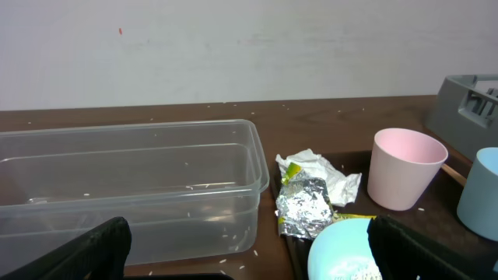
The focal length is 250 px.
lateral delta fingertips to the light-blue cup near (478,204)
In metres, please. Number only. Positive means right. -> 0.242
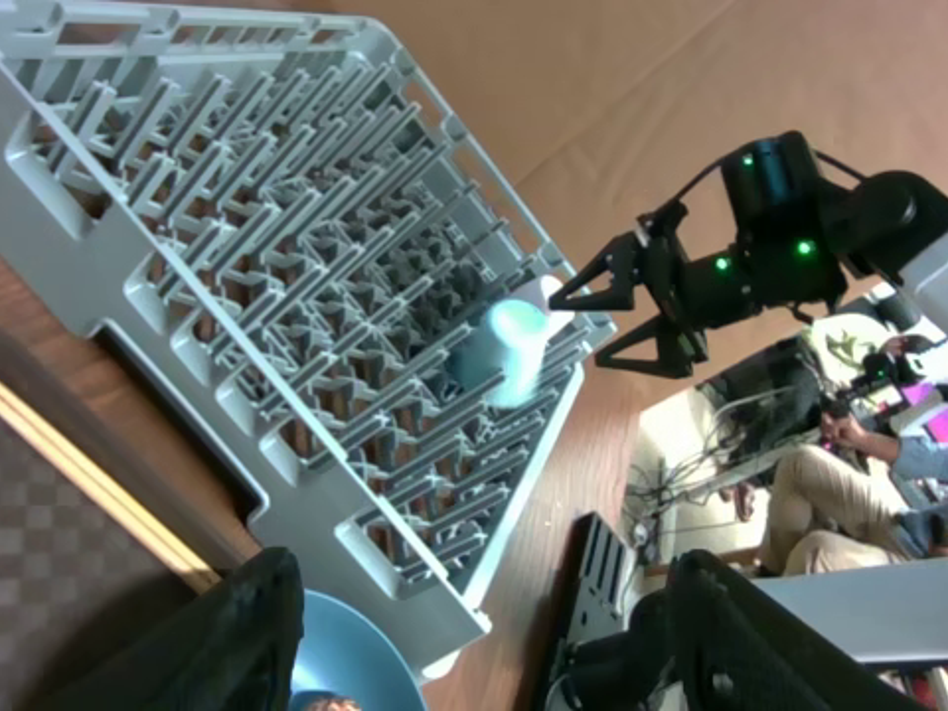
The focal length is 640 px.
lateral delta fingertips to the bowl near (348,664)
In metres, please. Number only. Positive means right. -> -0.086
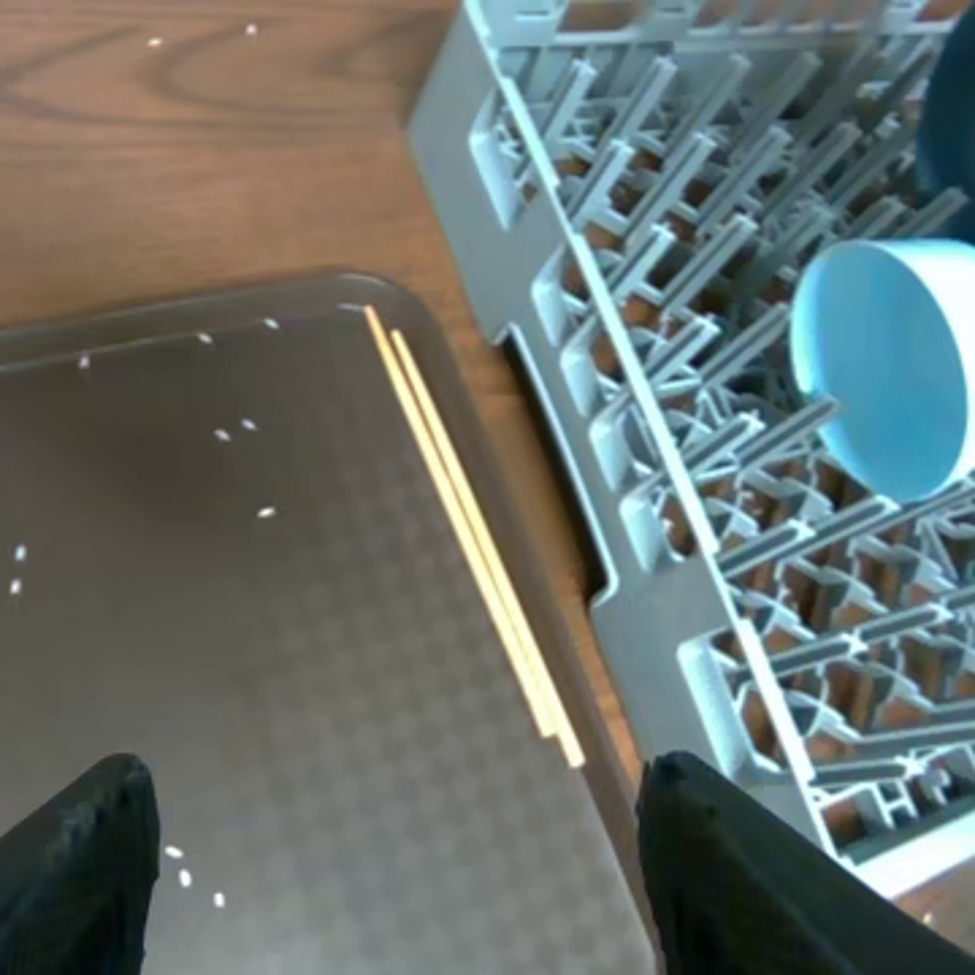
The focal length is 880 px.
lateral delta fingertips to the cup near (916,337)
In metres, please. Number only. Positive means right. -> 0.211
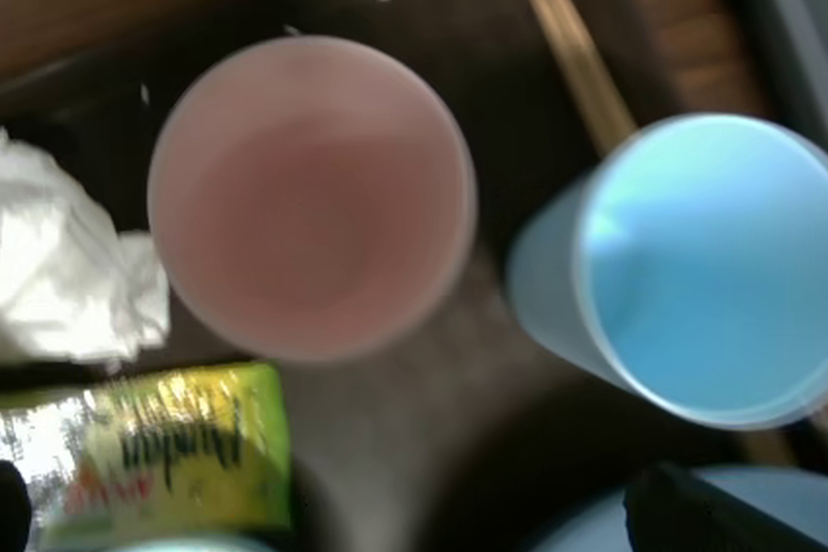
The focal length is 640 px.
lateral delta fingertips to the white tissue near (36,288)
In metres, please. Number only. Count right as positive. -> -0.095
